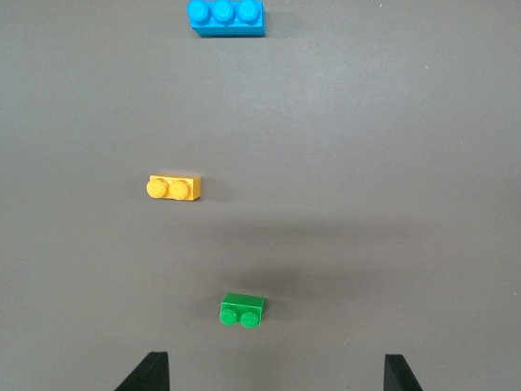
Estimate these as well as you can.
1. Please report the distance between the lens and the yellow block. Reply in plain English.
About 50.9cm from the camera.
2. whats the distance gripper tips -> the blue three-stud brick at (226,16)
Reply in plain English.
Roughly 43.7cm.
3. Tell me the sideways offset of the yellow block relative to the end effector. Reply in plain English.
Around 16.7cm to the left.
4. Does the end effector have to travel left to line up with the green two-stud brick at (242,310)? Answer yes or no.
yes
